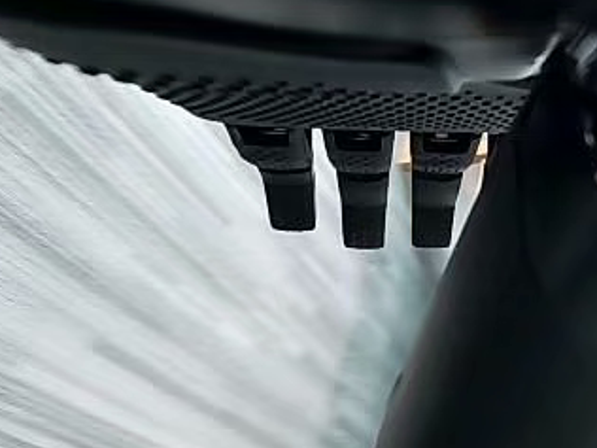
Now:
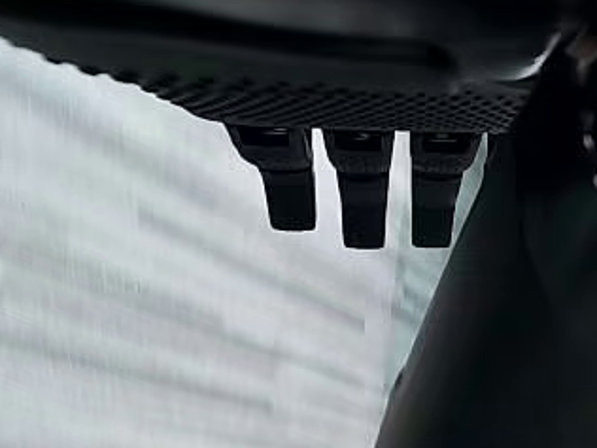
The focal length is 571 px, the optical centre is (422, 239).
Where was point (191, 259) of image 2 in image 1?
[93, 380]
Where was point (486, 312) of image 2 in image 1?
on the gripper
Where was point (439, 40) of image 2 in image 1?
on the gripper
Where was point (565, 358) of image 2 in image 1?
on the gripper
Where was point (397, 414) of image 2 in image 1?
on the gripper
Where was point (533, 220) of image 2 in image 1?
on the gripper
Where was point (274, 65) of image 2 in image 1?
on the gripper
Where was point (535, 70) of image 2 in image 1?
on the gripper
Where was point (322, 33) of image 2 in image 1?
on the gripper
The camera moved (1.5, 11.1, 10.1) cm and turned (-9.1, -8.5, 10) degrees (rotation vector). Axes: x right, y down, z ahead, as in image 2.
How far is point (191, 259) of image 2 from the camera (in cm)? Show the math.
Same point in image 1: (93, 380)
Lens distortion: small
Without the rotation = (93, 380) rotated by (9.1, 8.5, -10) degrees = (224, 323)
Shift in y = 323 − 259 = 64 px
Pixels from centre = 323 − 239 = 84 px
Depth = (focal length × move down − pixels from centre × move ahead) ÷ shift = (571 × 11.1 − 84 × 10.1) ÷ 64 = (6338.1 − 848.4) ÷ 64 = 5489.7 ÷ 64 = 85.8 cm
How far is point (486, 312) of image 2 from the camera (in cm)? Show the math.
Same point in image 1: it moves with the camera, so can't triangulate
Depth by eye ≈ 7.2 cm
